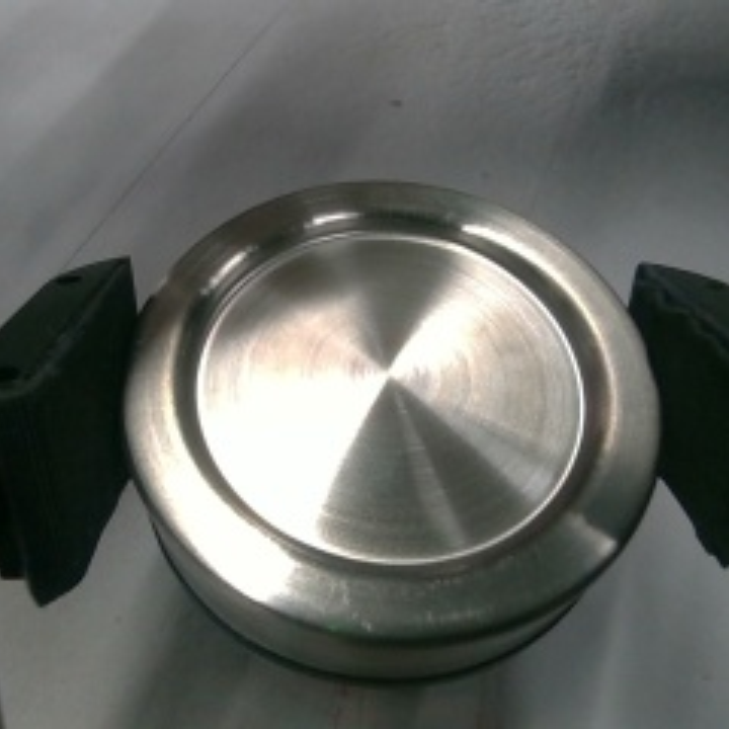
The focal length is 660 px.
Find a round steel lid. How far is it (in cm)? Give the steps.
Location: (390, 402)
Edges: (157, 519), (633, 328)
Span in pixels = √((633 − 157)² + (519 − 328)²) = 513 px
Physical span ≈ 6.7 cm
Depth = focal length × physical span ÷ span in pixels = 660 × 6.7 ÷ 513 = 8.6 cm
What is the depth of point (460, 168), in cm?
17.2
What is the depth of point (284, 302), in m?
0.092
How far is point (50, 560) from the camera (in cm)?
7.8
